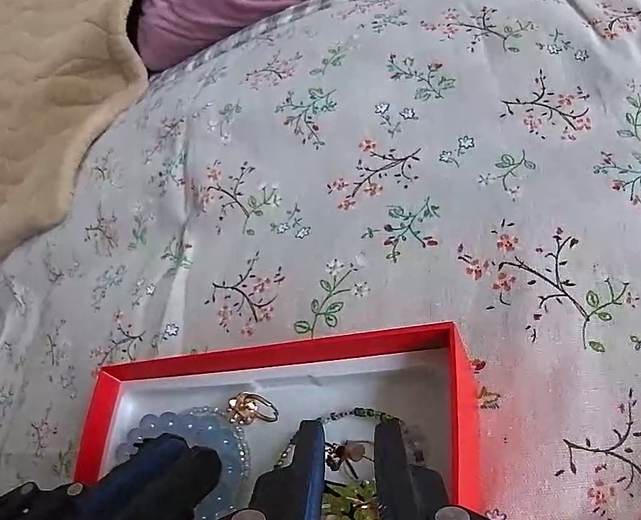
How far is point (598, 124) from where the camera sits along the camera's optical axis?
0.687 feet

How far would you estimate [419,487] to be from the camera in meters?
0.085

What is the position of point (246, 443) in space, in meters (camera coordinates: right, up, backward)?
(-0.031, -0.074, -0.169)

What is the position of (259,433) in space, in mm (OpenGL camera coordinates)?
(-26, -69, -169)

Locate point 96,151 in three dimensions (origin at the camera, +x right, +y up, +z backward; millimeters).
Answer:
(-263, 134, -465)

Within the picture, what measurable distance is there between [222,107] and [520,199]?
0.248 m

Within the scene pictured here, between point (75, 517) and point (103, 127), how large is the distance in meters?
0.493

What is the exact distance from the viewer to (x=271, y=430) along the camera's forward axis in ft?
0.549

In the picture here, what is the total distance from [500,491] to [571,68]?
245 mm

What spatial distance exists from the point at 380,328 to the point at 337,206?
0.298 ft

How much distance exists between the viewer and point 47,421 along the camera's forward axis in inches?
11.40

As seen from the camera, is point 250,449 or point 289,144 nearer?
point 250,449

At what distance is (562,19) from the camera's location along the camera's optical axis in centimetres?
24.1

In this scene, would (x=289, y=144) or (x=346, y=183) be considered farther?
(x=289, y=144)

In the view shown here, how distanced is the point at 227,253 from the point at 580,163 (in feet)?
0.731

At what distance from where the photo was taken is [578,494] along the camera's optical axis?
0.412 ft

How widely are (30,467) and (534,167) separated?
1.346 feet

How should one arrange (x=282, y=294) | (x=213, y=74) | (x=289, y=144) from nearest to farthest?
(x=282, y=294)
(x=289, y=144)
(x=213, y=74)

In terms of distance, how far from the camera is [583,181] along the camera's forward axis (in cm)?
19.6

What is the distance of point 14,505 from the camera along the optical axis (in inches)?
4.73

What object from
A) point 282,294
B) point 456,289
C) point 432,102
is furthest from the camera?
point 432,102

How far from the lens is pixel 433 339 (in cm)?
14.4
